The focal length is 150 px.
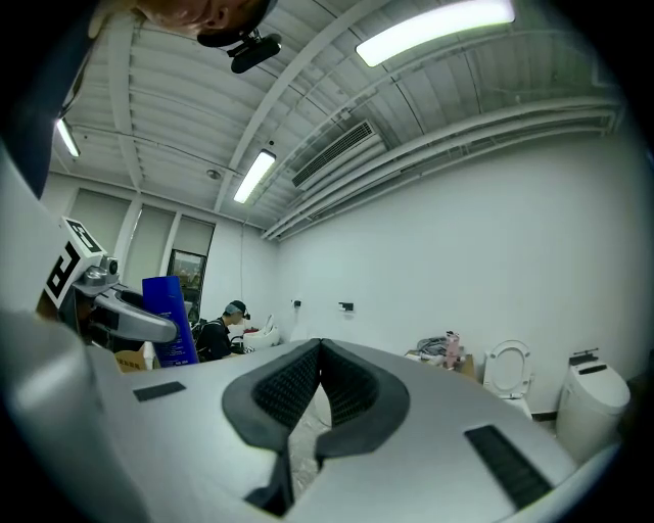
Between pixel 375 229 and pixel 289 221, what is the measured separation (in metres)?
1.686

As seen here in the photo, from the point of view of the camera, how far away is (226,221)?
302.3 cm

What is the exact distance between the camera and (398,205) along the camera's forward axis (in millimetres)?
1662

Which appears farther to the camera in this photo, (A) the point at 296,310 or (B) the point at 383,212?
(A) the point at 296,310

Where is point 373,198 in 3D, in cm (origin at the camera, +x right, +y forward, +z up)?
(68.6, 194.6, 90.9)

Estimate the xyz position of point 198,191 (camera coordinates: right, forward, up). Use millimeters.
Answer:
(-2318, 2255, 1381)

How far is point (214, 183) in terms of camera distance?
212.1cm

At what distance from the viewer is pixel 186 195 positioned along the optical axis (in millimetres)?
2247

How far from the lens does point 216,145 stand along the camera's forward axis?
56.53 inches

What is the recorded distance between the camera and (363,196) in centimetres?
201.6

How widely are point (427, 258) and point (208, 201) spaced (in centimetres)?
374.4

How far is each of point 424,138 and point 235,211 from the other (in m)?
3.357

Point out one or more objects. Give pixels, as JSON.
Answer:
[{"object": "bottle", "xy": [168, 295]}]

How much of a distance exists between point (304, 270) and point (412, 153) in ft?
7.638

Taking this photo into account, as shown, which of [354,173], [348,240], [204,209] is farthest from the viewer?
[204,209]

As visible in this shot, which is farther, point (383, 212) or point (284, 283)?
point (284, 283)

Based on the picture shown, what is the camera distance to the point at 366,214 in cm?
198.9

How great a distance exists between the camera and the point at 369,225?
1924 millimetres
